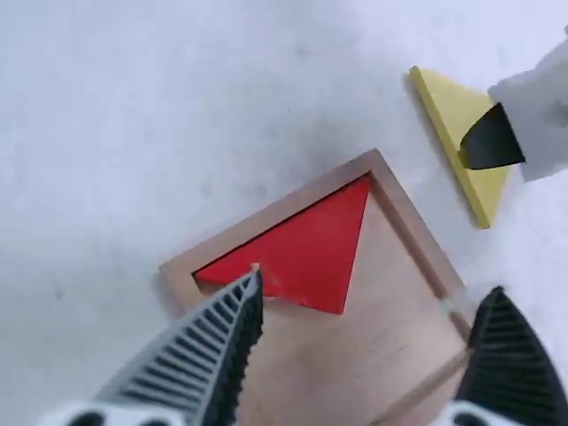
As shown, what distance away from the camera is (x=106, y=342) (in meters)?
0.161

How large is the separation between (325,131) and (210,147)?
5.5 cm

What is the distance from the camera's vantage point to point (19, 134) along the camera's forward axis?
168 mm

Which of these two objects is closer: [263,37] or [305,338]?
[305,338]

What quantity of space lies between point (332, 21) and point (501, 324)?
0.161 meters

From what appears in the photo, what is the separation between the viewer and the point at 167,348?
9.6cm

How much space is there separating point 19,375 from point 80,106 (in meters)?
0.111

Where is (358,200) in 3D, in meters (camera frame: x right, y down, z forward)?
(0.038, -0.004, 0.182)

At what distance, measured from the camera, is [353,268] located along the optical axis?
17.9 centimetres

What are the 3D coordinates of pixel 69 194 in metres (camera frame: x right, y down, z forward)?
(-0.085, -0.005, 0.168)

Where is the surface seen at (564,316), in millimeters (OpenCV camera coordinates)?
(144, 54, 200)

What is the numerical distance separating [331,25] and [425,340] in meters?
0.157

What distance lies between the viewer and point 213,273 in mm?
165

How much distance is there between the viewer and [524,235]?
0.665ft

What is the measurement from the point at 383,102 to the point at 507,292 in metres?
0.110

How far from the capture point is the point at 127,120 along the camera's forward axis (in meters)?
0.177

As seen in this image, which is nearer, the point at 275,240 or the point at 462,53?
the point at 275,240

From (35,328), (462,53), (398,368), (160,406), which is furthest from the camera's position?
(462,53)

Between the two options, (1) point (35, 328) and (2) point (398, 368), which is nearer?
(1) point (35, 328)

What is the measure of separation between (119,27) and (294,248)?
127 mm

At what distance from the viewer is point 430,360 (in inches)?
7.13

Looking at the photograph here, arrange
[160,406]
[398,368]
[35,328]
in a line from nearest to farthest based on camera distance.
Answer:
[160,406] → [35,328] → [398,368]

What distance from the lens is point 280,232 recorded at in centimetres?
17.3
